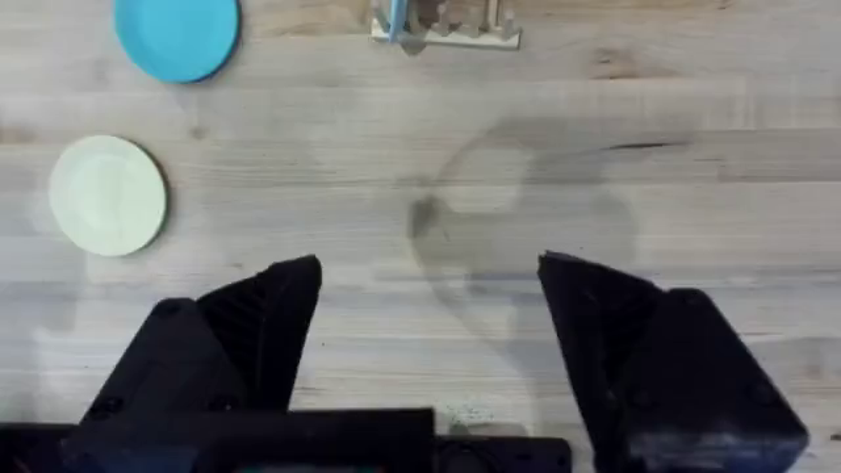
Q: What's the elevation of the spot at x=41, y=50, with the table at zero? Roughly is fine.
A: 0 cm
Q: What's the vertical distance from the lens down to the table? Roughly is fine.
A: 44 cm
